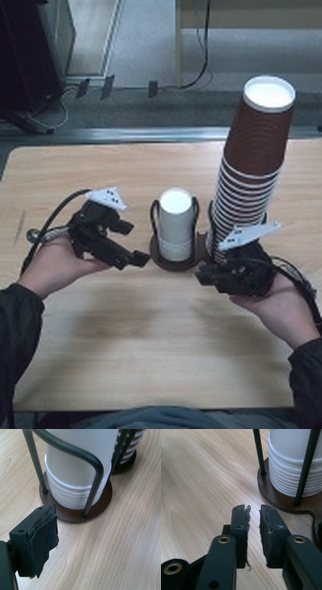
Distance of the spot at pixel (119, 502) from the lens, in inches? Roughly is fine.
approximately 9 in
distance the spot at pixel (41, 440) and the white cups at pixel (77, 479)
Use inches. Roughly is fine.
approximately 6 in
Measure how much further back the spot at pixel (41, 440) is relative to the spot at pixel (19, 550). Use inches. Roughly is fine.
approximately 8 in
What's the depth to the white cups at pixel (77, 479), in inches? Roughly is fine.
approximately 6 in
Is the separation between the spot at pixel (122, 561) and the camera under 5 in?
no
Distance of the spot at pixel (129, 470) from the lens, in inches? Roughly is fine.
approximately 10 in
